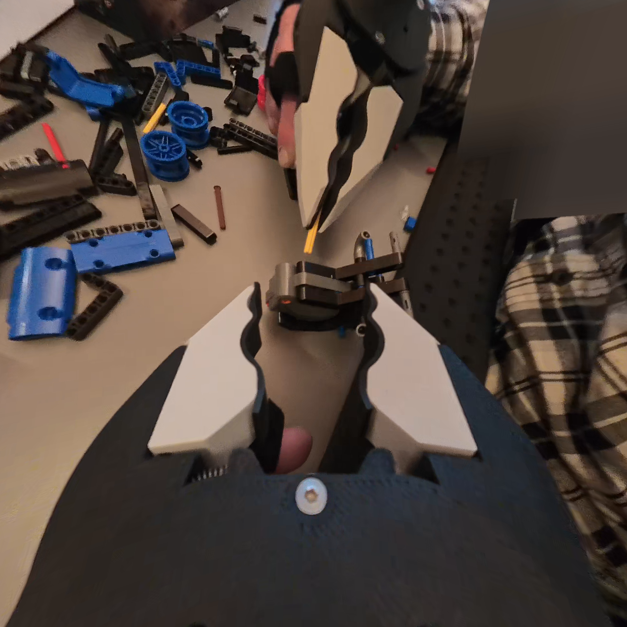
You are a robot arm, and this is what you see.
What's the depth to the surface at (x=415, y=34)?
0.163 m
camera to the surface at (x=499, y=396) distance pls
0.205 m
depth from camera for the surface at (x=527, y=481)
0.055 m
i need the depth for the surface at (x=25, y=340)
0.147 m
Report the depth value at the surface at (x=15, y=118).
0.186 m
Who is nearer to the camera, the surface at (x=255, y=436) or the surface at (x=369, y=268)?
the surface at (x=255, y=436)
distance from the surface at (x=527, y=481) to the surface at (x=255, y=436)?
0.066 m
